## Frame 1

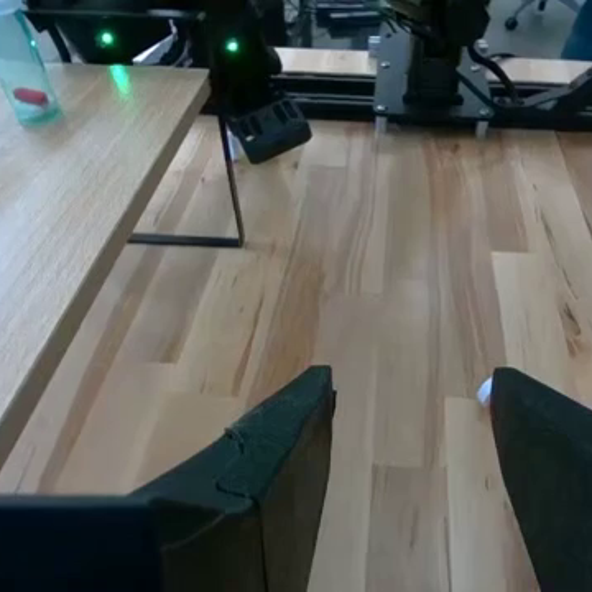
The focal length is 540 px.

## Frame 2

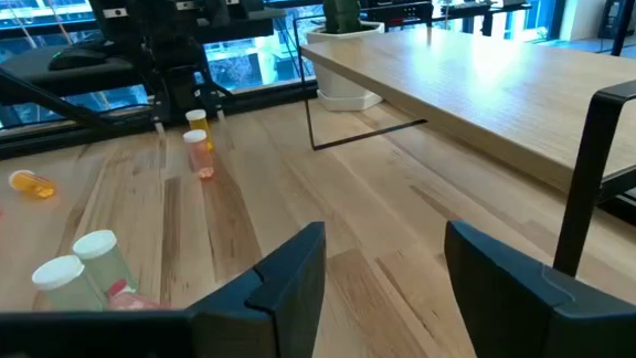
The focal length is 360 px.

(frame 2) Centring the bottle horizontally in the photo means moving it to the right.
